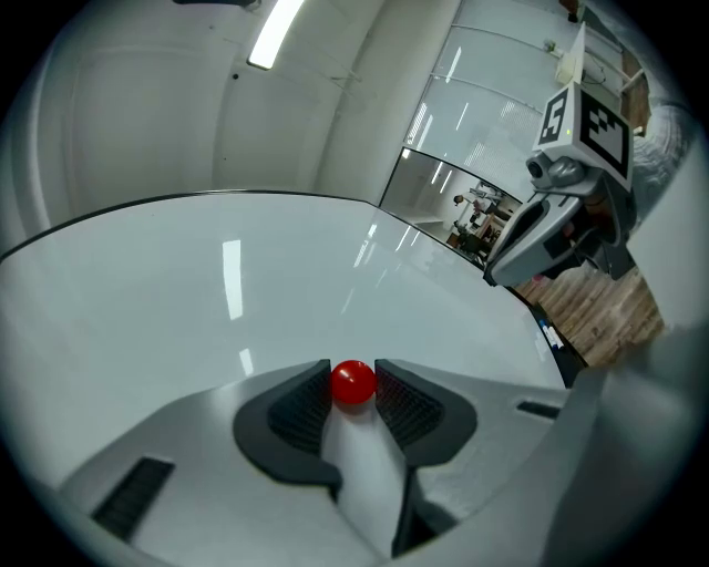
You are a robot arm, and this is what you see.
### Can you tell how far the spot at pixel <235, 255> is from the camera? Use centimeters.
approximately 16.8 cm

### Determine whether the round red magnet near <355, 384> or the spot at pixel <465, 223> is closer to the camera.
the round red magnet near <355, 384>

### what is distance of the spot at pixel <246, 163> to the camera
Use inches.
approximately 60.1 in

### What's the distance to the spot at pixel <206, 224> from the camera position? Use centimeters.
approximately 19.2 cm

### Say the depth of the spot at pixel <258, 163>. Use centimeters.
approximately 165.2 cm

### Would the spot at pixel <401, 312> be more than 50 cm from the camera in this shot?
no

